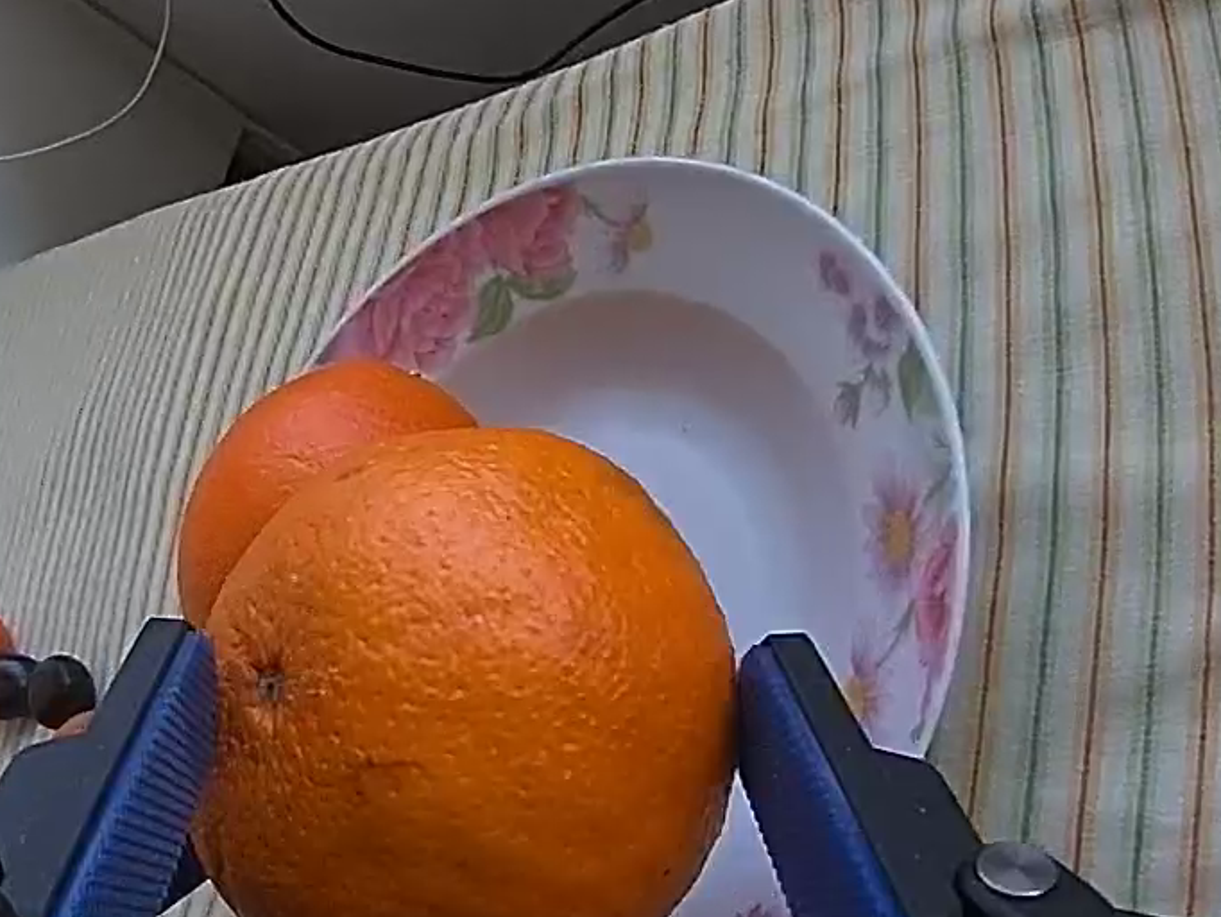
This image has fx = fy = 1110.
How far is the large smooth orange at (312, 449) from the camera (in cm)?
21.4
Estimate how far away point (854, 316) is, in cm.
17.1
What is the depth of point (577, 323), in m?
0.23
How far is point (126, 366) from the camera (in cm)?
40.1
